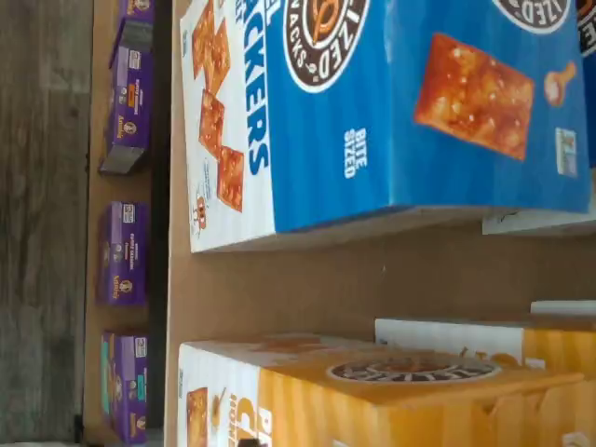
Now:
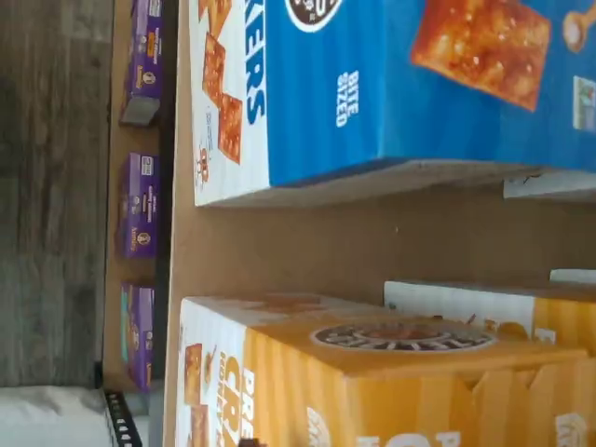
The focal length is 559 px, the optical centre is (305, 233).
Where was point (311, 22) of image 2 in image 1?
[314, 84]
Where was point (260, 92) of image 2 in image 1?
[263, 145]
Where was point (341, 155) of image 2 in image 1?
[351, 204]
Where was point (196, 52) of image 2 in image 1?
[192, 107]
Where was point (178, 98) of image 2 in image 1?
[173, 149]
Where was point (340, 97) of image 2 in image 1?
[347, 151]
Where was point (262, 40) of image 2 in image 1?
[264, 98]
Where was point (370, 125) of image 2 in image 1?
[379, 176]
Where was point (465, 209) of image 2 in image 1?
[447, 247]
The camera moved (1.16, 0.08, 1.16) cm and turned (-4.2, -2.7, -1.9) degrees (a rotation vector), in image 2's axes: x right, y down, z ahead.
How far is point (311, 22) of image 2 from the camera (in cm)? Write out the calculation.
Match in image 1: (314, 84)
Lens distortion: small
Corrected for the turn = (314, 84) rotated by (4.2, 2.7, 1.9) degrees = (347, 40)
Shift in x = 347 − 311 = 36 px
Pixels from centre = 347 − 305 = 42 px
Depth = (focal length × move right − pixels from centre × move ahead) ÷ shift = (559 × 1.16 − 42 × 1.16) ÷ 36 = (648.44 − 48.72) ÷ 36 = 599.72 ÷ 36 = 16.7 cm
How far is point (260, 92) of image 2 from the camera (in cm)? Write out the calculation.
Match in image 1: (263, 145)
Lens distortion: small
Corrected for the turn = (263, 145) rotated by (4.2, 2.7, 1.9) degrees = (293, 102)
Shift in x = 293 − 260 = 33 px
Pixels from centre = 293 − 305 = -12 px
Depth = (focal length × move right − pixels from centre × move ahead) ÷ shift = (559 × 1.16 − (-12) × 1.16) ÷ 33 = (648.44 − (-13.92)) ÷ 33 = 662.36 ÷ 33 = 20.1 cm
